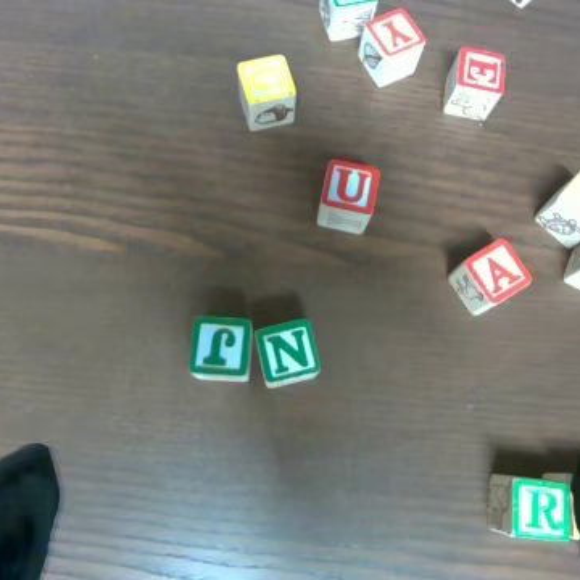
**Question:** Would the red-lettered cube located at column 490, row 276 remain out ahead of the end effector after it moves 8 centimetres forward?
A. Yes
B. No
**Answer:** A

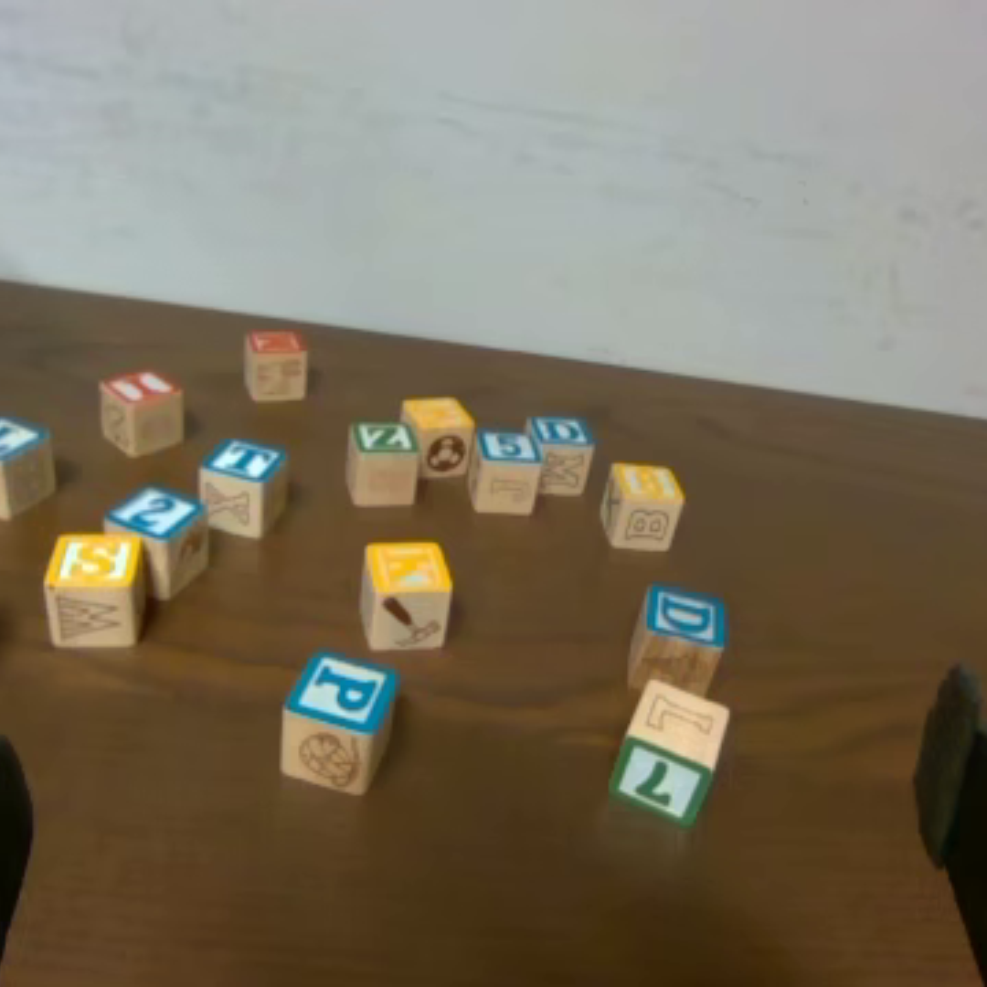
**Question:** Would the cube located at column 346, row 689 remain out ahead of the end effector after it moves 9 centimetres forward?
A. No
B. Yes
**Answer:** B

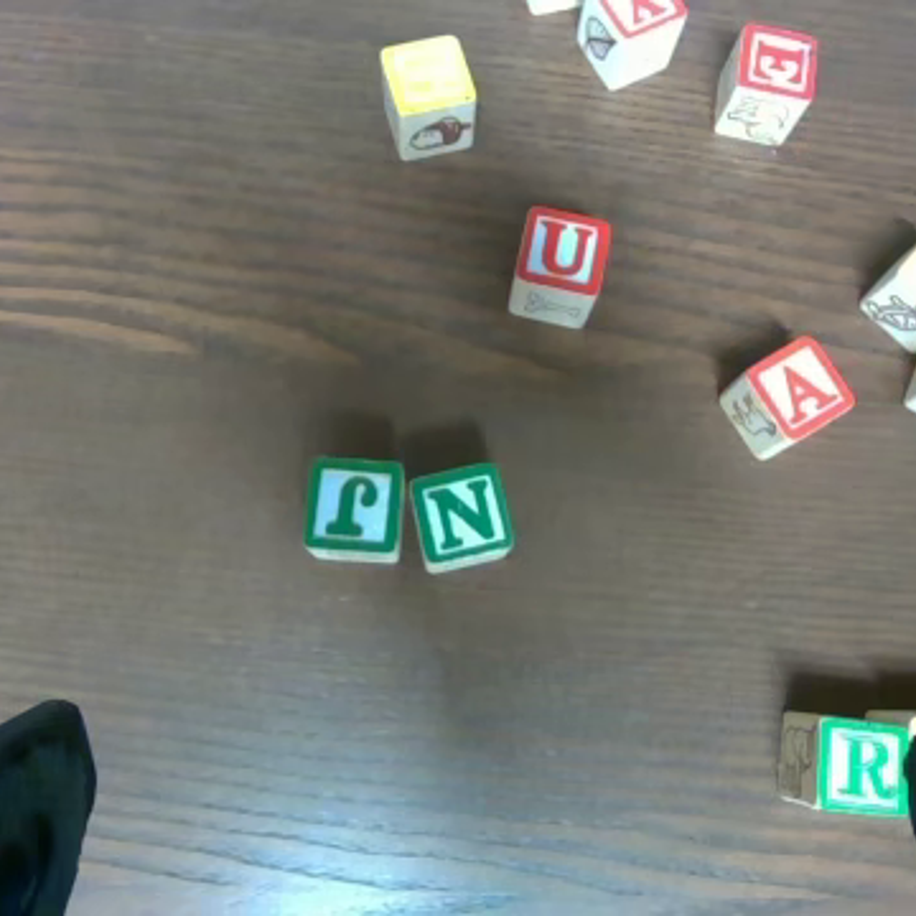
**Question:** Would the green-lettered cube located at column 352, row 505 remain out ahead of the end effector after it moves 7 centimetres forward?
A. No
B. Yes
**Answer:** B

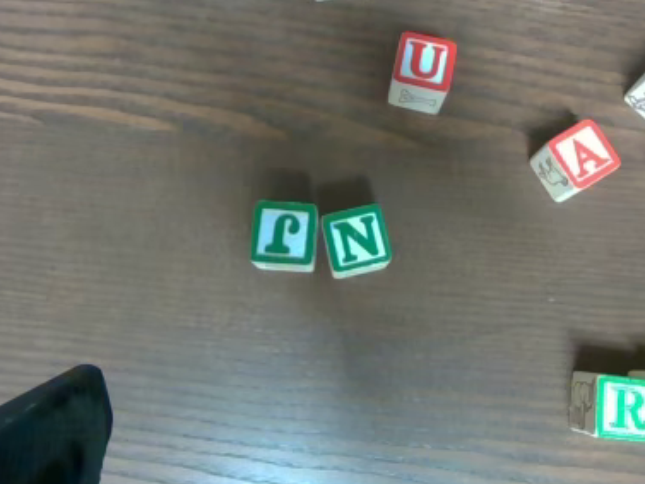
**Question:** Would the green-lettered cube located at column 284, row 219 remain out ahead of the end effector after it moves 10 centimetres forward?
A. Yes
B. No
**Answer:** A

